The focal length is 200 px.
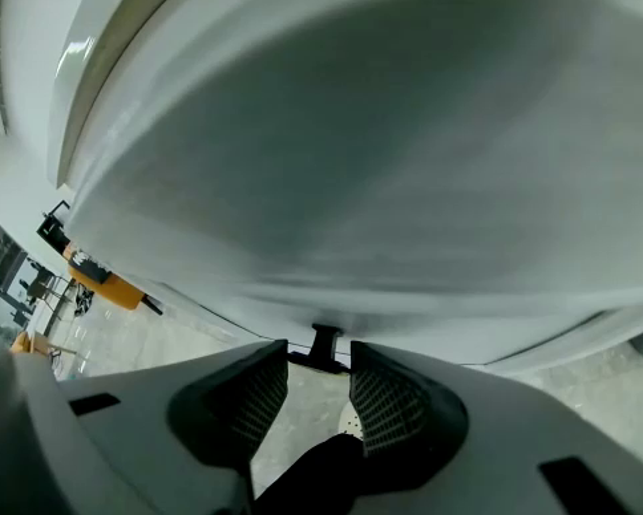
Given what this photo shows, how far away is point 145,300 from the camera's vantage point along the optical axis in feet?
2.700

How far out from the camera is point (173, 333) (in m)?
0.828

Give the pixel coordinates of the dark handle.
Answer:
(323, 345)

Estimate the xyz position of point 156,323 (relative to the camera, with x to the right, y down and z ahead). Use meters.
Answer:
(-0.879, 0.364, 0.880)

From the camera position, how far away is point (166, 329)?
0.847 metres

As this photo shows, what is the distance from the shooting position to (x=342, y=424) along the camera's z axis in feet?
1.417

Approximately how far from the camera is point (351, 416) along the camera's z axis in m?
0.429

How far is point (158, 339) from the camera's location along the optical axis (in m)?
0.845

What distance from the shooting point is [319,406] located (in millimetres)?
488

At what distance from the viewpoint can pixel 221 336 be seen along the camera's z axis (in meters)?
0.741
